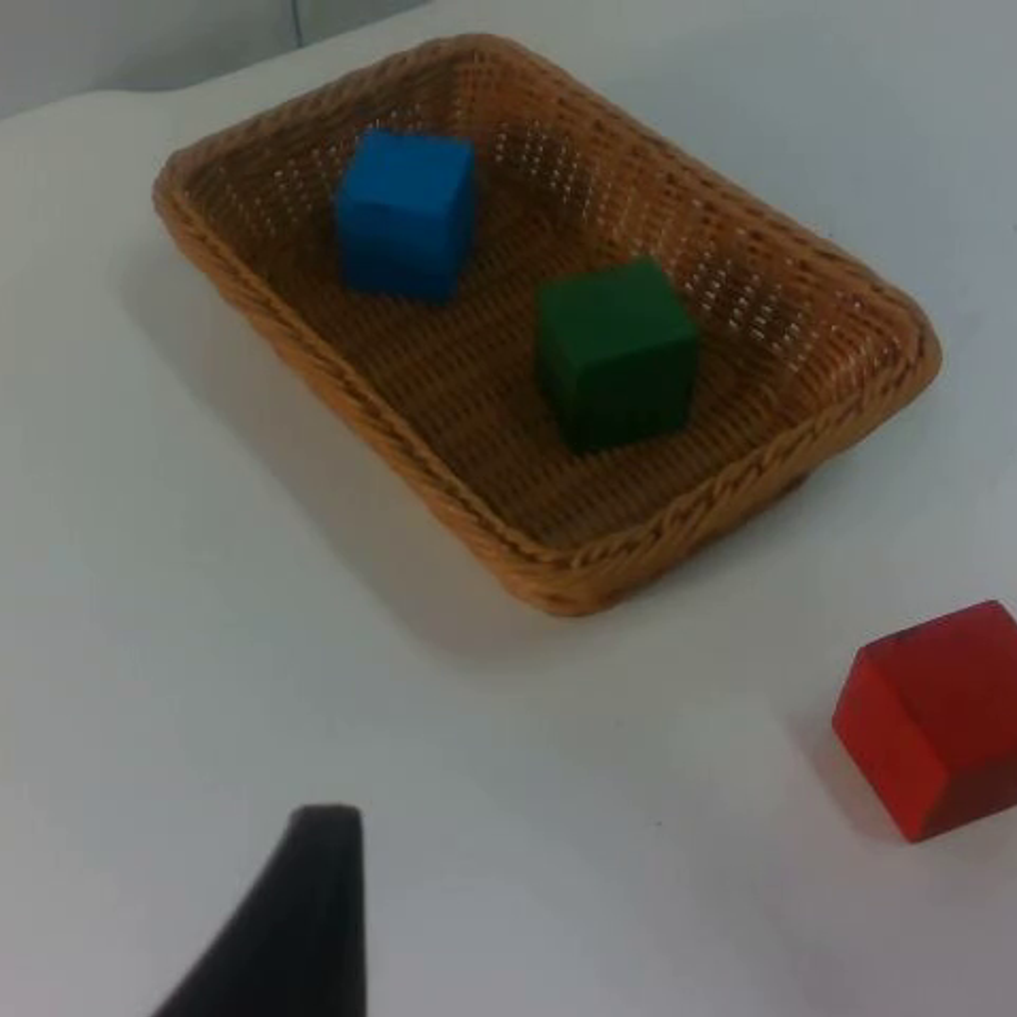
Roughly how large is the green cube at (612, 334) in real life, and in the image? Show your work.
True size: about 6.7 cm
Endpoints: (596, 272), (640, 439)
Size in pixels = sqrt((640 - 596)^2 + (439 - 272)^2) = 173 px
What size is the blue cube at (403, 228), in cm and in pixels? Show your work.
True size: about 6.7 cm
Endpoints: (397, 293), (412, 137)
Size in pixels = sqrt((412 - 397)^2 + (293 - 137)^2) = 157 px
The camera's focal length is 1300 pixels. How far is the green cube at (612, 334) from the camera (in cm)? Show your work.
Depth = focal length * true size / size in pixels = 1300 * 6.7 / 173 = 50.3 cm
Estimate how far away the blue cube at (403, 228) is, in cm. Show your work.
Depth = focal length * true size / size in pixels = 1300 * 6.7 / 157 = 55.5 cm
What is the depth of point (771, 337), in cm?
52.9
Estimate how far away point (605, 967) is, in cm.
39.9
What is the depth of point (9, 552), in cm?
52.1
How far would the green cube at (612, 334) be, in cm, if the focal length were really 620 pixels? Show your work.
Depth = focal length * true size / size in pixels = 620 * 6.7 / 173 = 24.0 cm
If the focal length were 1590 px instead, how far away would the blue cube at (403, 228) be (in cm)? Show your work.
Depth = focal length * true size / size in pixels = 1590 * 6.7 / 157 = 67.9 cm
